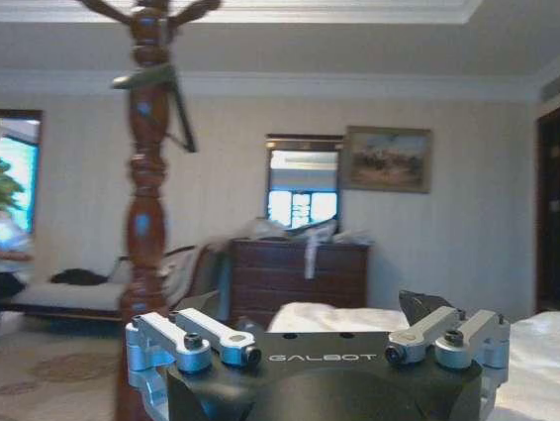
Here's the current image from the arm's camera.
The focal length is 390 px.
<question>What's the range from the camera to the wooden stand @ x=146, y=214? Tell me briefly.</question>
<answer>0.74 meters or so.</answer>
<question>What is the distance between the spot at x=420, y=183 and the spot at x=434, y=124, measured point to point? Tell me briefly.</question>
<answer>~0.59 meters</answer>
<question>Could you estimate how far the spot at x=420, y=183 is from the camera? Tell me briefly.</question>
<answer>Looks like 3.65 meters.</answer>
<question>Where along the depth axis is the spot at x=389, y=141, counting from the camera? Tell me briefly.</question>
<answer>3.70 meters or so.</answer>
